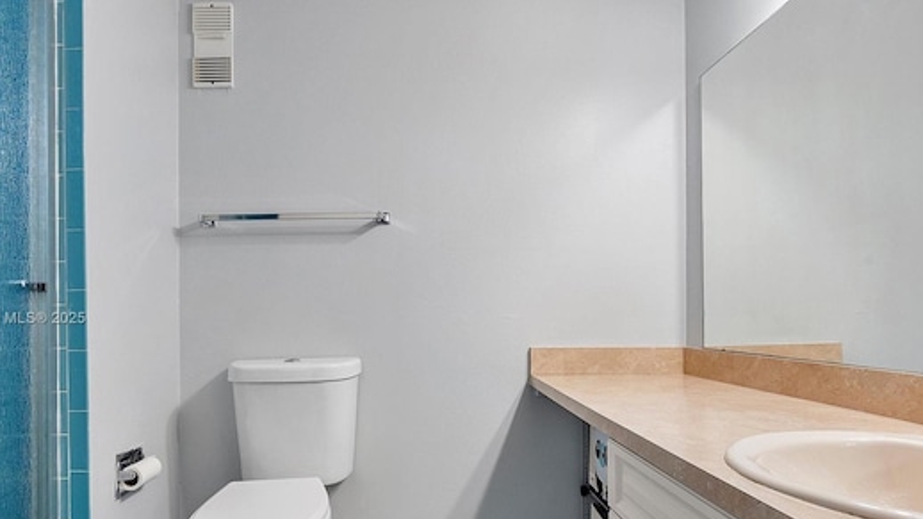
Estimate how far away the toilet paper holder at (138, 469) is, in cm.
150.6
